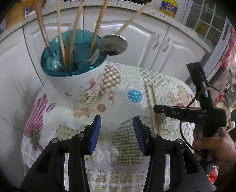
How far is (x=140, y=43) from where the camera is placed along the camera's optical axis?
42.7 centimetres

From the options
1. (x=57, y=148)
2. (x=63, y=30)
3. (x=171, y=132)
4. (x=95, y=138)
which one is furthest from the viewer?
(x=63, y=30)

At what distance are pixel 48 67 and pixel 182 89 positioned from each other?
0.429 metres

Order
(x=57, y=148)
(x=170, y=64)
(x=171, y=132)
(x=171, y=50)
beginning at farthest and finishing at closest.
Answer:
(x=170, y=64)
(x=171, y=50)
(x=171, y=132)
(x=57, y=148)

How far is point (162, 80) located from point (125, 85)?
0.157 meters

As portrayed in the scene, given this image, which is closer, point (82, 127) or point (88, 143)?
point (88, 143)

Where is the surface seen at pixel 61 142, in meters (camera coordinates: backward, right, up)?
(-0.068, -0.054, -0.045)

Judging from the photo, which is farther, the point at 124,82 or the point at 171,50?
the point at 171,50

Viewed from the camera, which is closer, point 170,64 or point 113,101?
point 113,101

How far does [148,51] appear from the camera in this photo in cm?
46.6

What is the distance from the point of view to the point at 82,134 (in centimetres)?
7.8

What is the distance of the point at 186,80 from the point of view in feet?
2.199

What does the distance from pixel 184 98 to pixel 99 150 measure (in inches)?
12.80

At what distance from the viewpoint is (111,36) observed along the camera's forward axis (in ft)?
0.312

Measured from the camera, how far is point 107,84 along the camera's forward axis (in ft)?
0.820

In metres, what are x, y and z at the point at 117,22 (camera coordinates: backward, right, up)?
(-0.327, 0.004, 0.357)

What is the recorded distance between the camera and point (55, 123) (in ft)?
0.528

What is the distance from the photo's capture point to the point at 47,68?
105 millimetres

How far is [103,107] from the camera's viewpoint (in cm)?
20.6

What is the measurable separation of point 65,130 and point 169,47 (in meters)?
0.626

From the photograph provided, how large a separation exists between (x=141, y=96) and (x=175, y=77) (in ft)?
1.991

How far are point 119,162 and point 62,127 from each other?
0.138 m

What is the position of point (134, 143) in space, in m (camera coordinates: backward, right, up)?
(-0.168, 0.037, -0.095)
